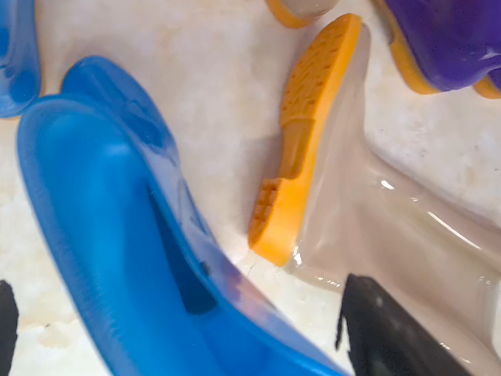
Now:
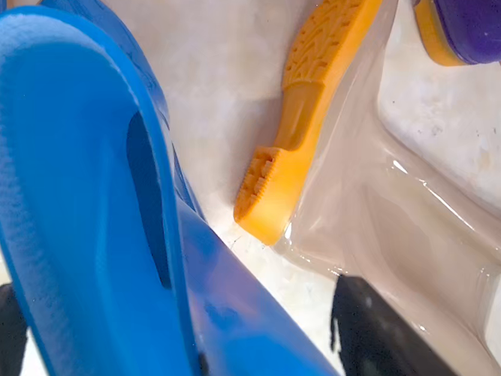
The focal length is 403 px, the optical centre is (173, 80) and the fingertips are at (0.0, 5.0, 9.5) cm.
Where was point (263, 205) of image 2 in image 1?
[272, 230]
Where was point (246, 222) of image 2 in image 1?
[258, 248]
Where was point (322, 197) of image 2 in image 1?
[323, 219]
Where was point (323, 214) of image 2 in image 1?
[326, 233]
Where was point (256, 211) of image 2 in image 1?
[266, 237]
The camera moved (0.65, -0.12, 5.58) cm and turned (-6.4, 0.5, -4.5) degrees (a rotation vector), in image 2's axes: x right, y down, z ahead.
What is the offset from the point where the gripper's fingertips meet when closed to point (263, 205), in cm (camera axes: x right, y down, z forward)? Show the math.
Same point in image 1: (272, 230)
Lens distortion: small, but non-square pixels can throw off triangulation
Depth ≈ 30.3 cm
Right of the camera ≈ 6.7 cm
Down from the camera ≈ 8.8 cm
From the fingertips = (right, down, depth) - fingertips = (6.7, 8.8, 30.3) - (0.0, 5.0, 9.5) = (6.7, 3.8, 20.8) cm
Is that point where the fingertips would close? no
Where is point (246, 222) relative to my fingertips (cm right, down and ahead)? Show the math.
Same point in image 1: (258, 248)
Lens distortion: small, but non-square pixels can throw off triangulation
Depth ≈ 31.1 cm
Right of the camera ≈ 5.6 cm
Down from the camera ≈ 10.3 cm
From the fingertips = (right, down, depth) - fingertips = (5.6, 10.3, 31.1) - (0.0, 5.0, 9.5) = (5.6, 5.3, 21.6) cm
Is that point where the fingertips would close? no
